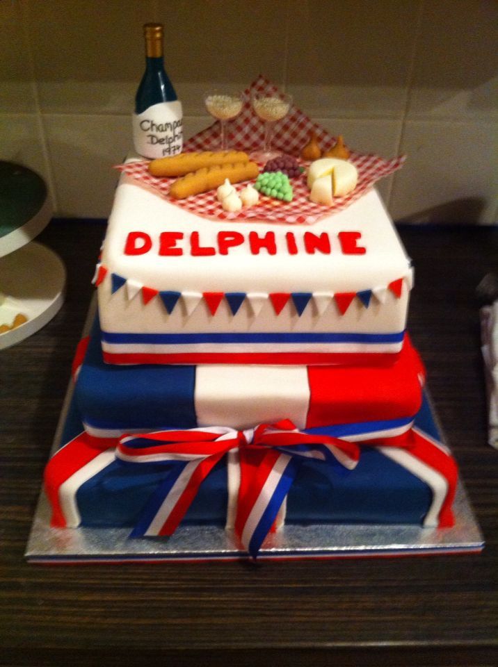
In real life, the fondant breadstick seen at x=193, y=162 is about 7 centimetres long.
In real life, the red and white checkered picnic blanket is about 20 centimetres long.
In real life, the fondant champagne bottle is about 9 centimetres long.
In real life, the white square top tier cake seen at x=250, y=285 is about 18 centimetres long.
